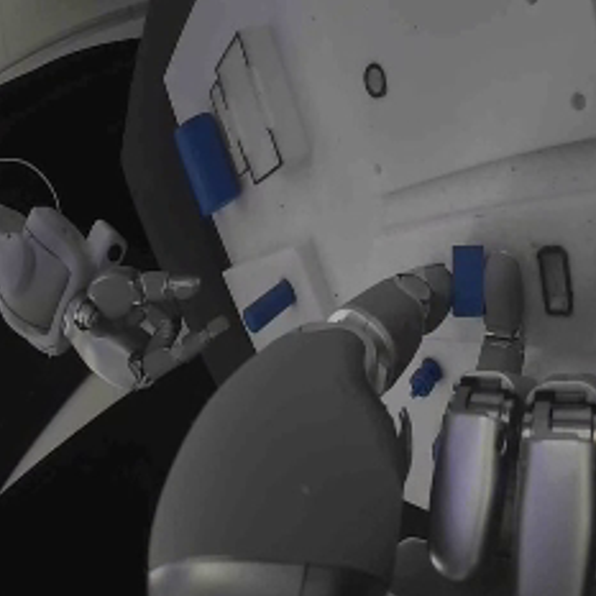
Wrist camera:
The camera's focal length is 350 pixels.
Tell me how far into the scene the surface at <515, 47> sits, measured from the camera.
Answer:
The surface at <515, 47> lies at roughly 8.8 cm from the camera.
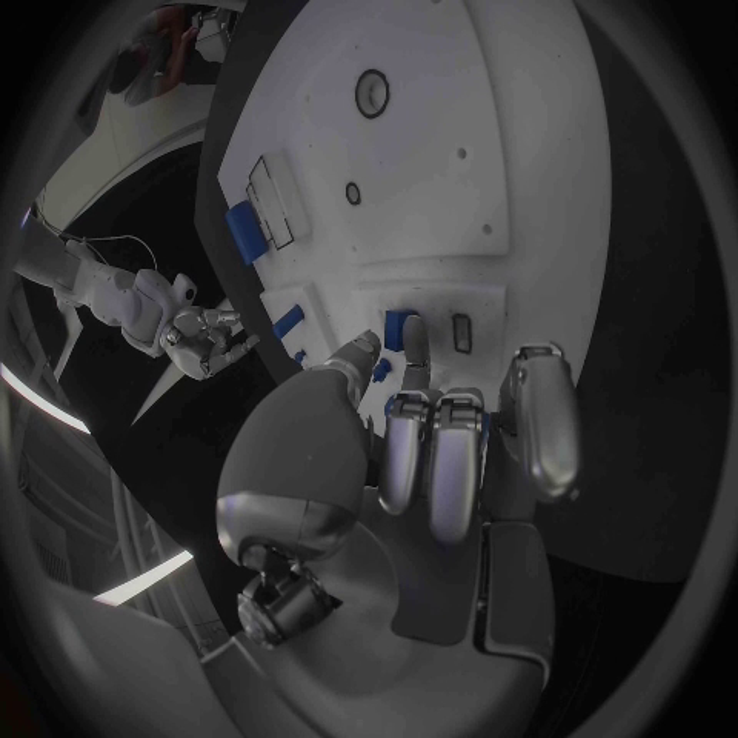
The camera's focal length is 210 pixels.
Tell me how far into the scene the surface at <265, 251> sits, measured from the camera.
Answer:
The surface at <265, 251> lies at roughly 22.7 cm from the camera.
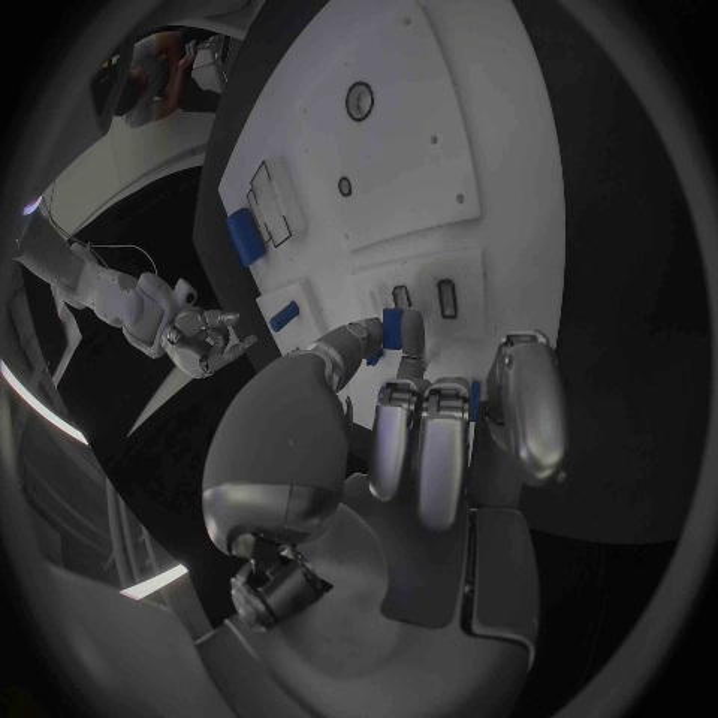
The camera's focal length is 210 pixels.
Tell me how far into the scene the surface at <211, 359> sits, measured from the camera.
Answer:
The surface at <211, 359> lies at roughly 28.9 cm from the camera.
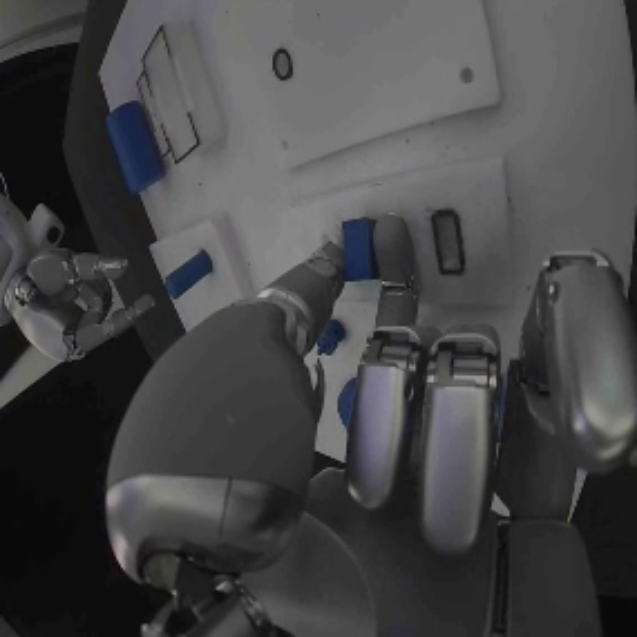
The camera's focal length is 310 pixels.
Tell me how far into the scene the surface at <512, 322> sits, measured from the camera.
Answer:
The surface at <512, 322> lies at roughly 12.4 cm from the camera.
